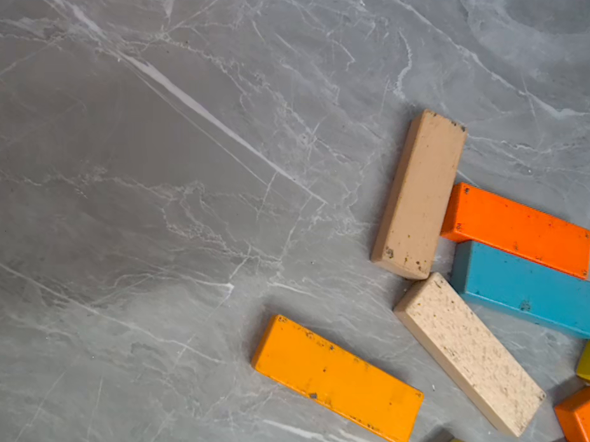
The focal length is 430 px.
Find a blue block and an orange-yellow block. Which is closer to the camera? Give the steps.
Blue block: pixel (496, 279), depth: about 23.6 cm
Orange-yellow block: pixel (297, 358), depth: about 20.9 cm
Comparison: 20.9 < 23.6
Closer to the camera: orange-yellow block
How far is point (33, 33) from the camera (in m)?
0.222
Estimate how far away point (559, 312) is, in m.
0.240
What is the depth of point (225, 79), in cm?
23.8
